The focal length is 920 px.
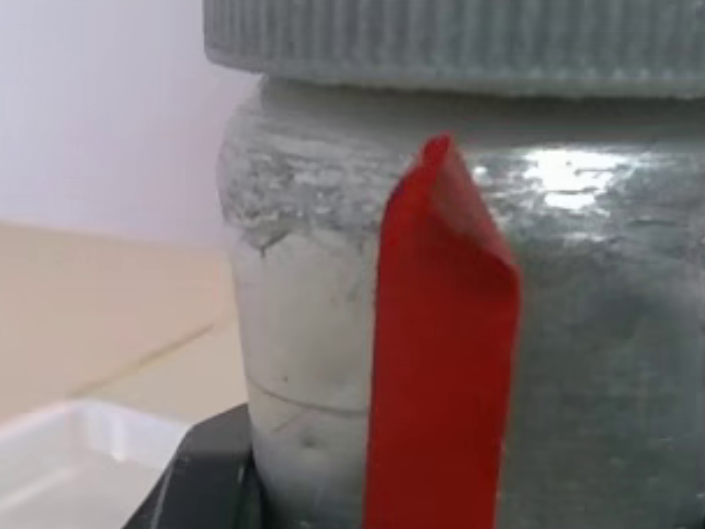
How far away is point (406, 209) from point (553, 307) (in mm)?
12

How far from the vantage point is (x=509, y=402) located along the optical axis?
61 mm

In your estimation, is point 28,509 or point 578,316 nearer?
point 578,316

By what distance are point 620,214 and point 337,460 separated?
0.027m

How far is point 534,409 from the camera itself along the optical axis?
6.1 centimetres

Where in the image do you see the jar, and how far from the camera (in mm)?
[592, 402], 62 mm

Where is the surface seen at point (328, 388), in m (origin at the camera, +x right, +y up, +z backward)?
(-0.002, -0.009, -0.066)

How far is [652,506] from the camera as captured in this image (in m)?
0.065

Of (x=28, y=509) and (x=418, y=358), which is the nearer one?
(x=418, y=358)

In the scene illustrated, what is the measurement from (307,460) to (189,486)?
0.011 m

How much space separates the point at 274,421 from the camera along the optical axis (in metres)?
0.071

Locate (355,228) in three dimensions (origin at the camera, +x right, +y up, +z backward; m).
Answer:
(0.000, 0.002, -0.063)

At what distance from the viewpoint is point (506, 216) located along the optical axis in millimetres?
61

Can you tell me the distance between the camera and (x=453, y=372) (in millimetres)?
61

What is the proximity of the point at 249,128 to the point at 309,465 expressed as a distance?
1.02 inches

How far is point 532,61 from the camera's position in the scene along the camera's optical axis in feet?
0.197

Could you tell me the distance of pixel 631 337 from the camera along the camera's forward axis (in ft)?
0.202
